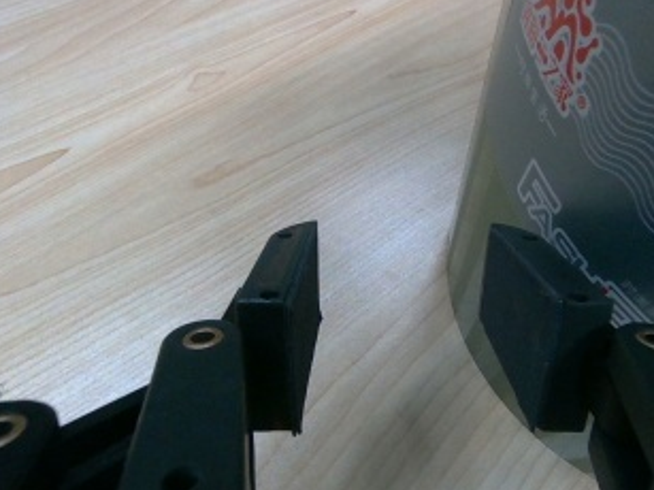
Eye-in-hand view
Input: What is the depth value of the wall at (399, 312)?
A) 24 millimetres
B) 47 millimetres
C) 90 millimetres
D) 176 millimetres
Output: D)
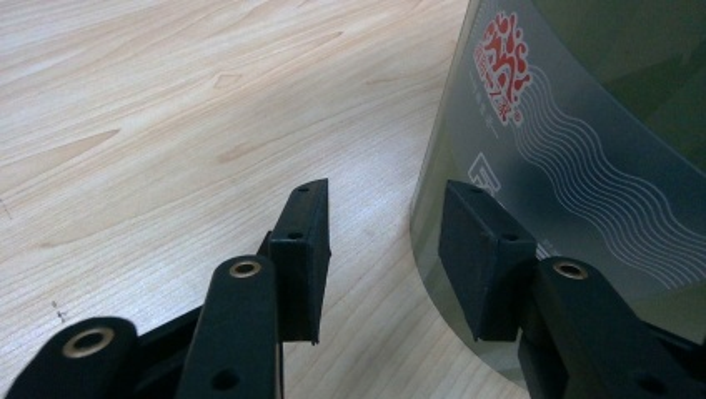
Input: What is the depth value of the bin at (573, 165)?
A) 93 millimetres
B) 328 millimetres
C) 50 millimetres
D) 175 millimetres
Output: A)
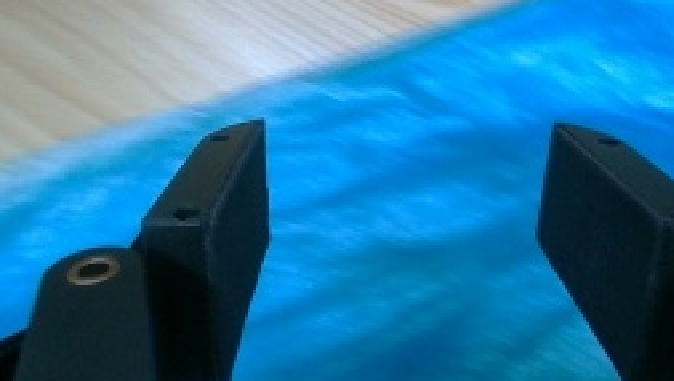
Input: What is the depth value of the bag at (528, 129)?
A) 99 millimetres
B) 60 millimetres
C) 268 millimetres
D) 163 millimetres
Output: D)
